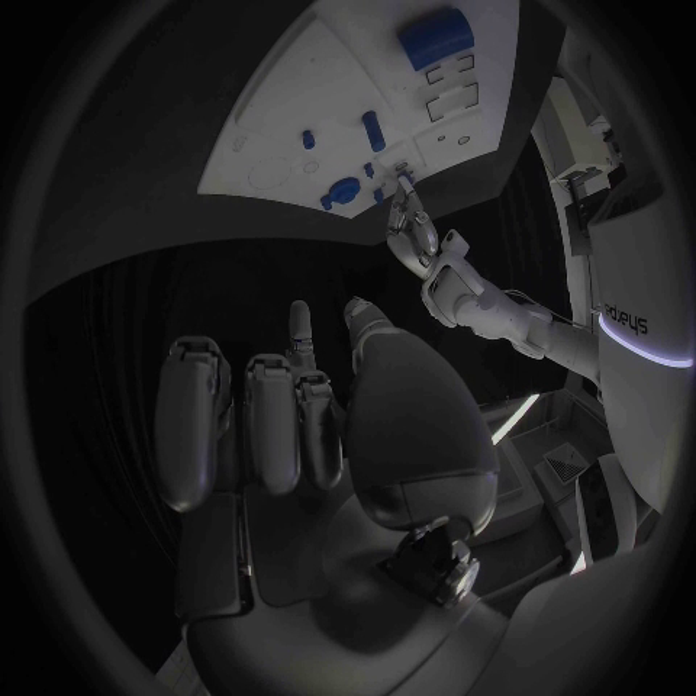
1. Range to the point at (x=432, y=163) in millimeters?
279
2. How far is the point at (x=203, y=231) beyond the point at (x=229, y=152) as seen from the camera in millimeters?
119
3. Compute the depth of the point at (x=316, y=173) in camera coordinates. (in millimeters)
253
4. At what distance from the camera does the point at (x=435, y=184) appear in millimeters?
385
